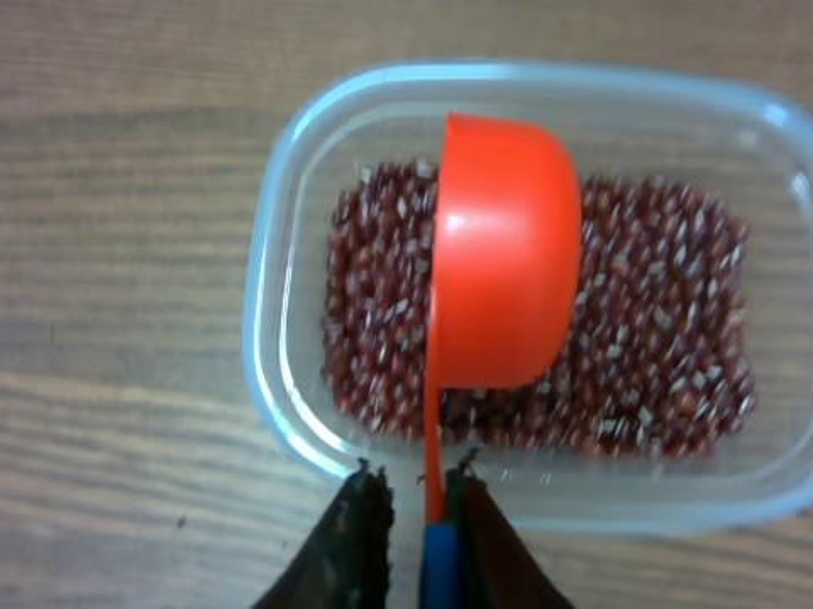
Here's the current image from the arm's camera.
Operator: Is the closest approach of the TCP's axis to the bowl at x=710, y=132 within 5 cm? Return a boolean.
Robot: false
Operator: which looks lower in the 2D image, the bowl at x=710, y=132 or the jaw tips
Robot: The jaw tips are lower in the 2D image.
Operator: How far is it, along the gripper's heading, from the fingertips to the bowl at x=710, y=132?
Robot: 16.0 cm along the approach axis.
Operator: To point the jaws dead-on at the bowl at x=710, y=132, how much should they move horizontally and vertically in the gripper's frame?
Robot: Shift 11.4 cm right and 4.1 cm up.
